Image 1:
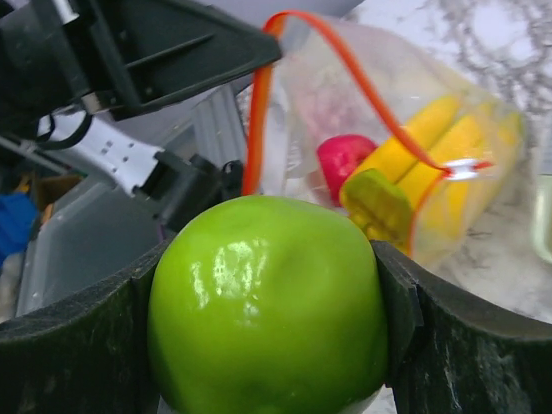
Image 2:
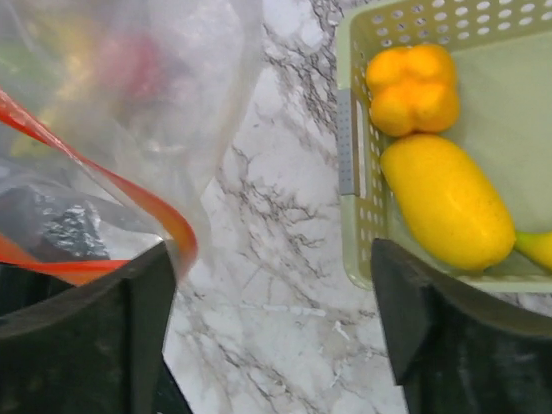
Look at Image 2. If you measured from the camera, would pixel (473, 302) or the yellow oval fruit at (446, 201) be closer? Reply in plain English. Pixel (473, 302) is closer.
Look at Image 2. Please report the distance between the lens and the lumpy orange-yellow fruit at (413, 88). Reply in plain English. The depth is 10.2 inches.
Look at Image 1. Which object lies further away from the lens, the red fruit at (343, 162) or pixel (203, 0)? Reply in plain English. My answer is pixel (203, 0).
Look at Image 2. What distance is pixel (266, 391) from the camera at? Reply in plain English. Estimated at 14.3 inches.
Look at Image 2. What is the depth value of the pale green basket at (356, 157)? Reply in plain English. Estimated at 11.0 inches.
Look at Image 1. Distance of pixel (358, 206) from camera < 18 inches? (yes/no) yes
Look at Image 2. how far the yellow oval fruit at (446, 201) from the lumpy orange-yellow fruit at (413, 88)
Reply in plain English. Just about 3.1 inches.
